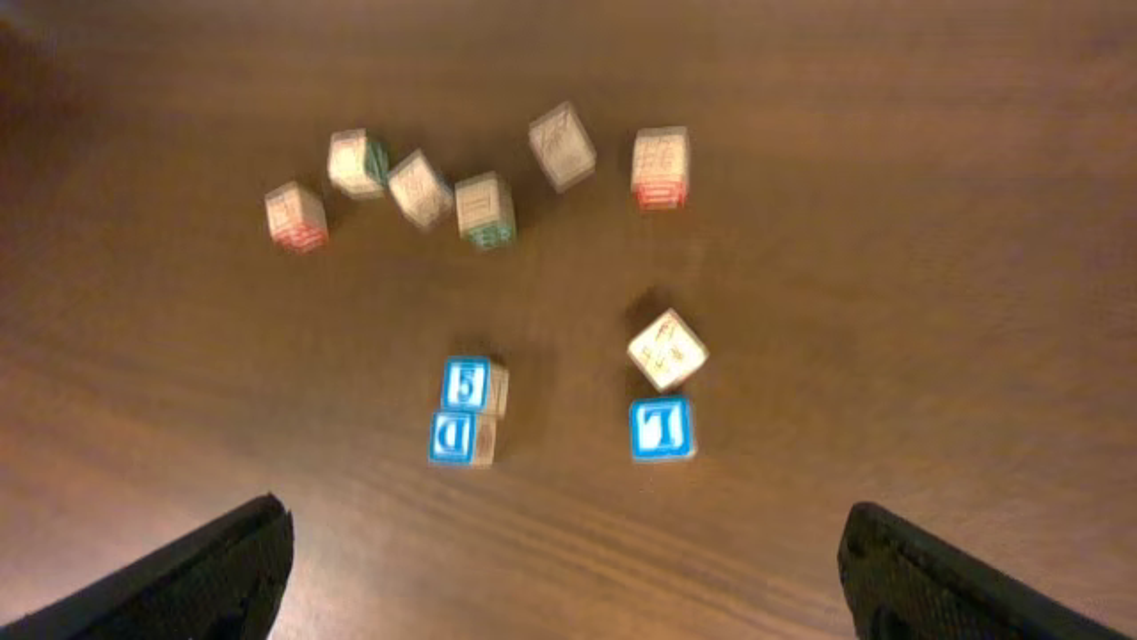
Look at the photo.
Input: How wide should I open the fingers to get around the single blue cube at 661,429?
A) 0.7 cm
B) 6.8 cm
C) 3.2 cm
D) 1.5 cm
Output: C) 3.2 cm
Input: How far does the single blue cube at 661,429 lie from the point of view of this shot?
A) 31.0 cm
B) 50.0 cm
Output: A) 31.0 cm
